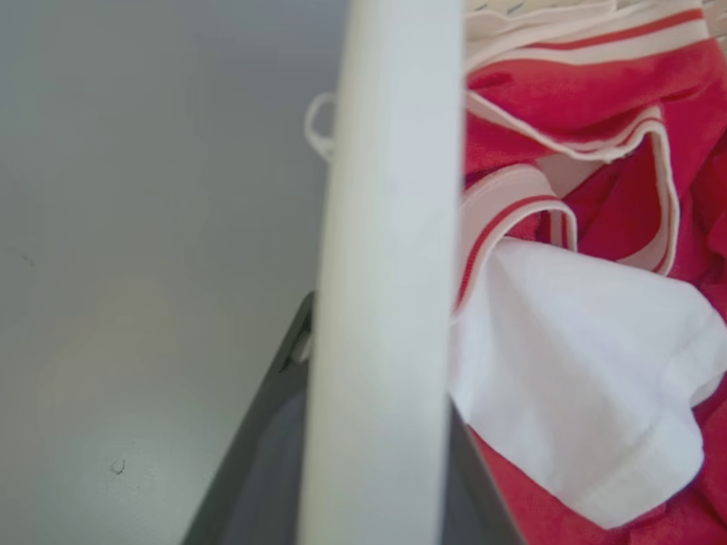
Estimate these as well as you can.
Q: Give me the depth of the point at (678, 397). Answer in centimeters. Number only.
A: 12.9
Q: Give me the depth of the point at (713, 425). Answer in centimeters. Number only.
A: 14.0
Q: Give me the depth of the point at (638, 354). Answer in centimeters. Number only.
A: 12.9
